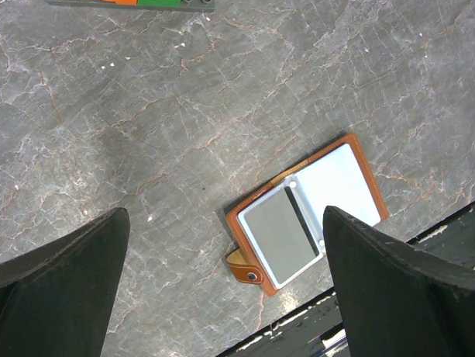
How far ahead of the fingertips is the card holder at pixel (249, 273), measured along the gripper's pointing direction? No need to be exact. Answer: Around 4 centimetres forward.
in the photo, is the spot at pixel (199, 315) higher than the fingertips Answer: No.
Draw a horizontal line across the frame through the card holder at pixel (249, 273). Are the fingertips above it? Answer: Yes.
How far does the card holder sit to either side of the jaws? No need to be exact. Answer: Should be 2 centimetres to the right.
